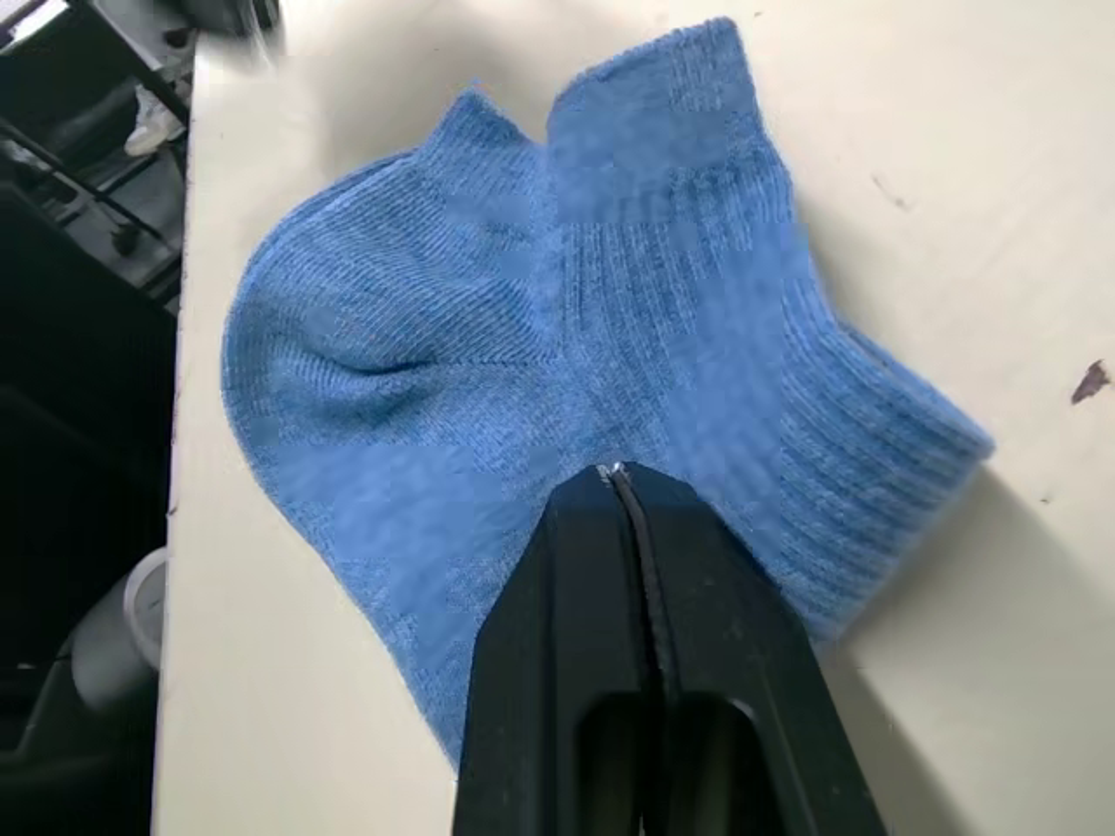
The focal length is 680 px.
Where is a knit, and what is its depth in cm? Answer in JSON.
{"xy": [500, 312], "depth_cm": 12.1}
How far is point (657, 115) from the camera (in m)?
0.113
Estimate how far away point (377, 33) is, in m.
0.261
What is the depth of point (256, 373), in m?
0.121
